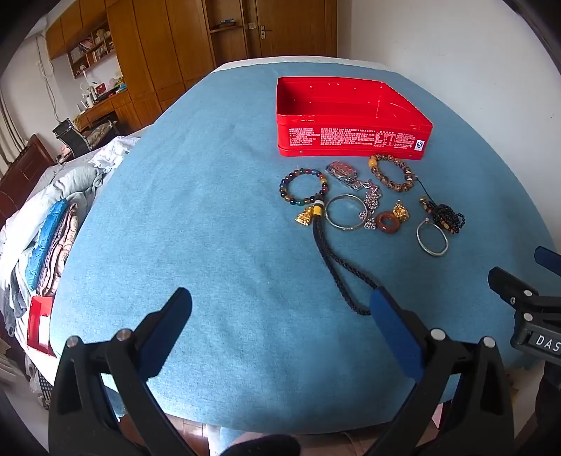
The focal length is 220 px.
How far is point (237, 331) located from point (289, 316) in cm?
4.5

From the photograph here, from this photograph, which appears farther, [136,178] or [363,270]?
[136,178]

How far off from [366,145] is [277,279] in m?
0.23

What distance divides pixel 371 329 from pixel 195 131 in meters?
0.44

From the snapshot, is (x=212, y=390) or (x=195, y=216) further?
(x=195, y=216)

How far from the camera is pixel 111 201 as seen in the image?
28.2 centimetres

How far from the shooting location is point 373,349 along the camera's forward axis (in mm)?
145

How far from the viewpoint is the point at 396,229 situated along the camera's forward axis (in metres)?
0.21

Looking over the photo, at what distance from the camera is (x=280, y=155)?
0.30m

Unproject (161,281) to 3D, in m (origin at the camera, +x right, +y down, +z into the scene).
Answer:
(-0.123, 0.051, 0.192)

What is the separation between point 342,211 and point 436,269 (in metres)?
0.12

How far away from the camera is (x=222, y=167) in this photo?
0.29m

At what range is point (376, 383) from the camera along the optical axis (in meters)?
0.13

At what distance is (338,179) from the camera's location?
0.26 m

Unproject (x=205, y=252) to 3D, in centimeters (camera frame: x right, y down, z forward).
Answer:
(-7.8, 2.1, 21.1)

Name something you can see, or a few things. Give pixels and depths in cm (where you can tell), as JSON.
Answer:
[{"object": "multicolour bead bracelet", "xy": [304, 186]}, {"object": "blue-covered table", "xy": [210, 210], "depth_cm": 24.5}, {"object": "open red tin box", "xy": [350, 140], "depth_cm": 27.3}, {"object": "brown bead bracelet", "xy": [391, 173]}, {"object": "black braided cord", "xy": [336, 270]}]

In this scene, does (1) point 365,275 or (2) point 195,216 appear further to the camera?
(2) point 195,216

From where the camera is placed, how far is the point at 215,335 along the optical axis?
0.527ft
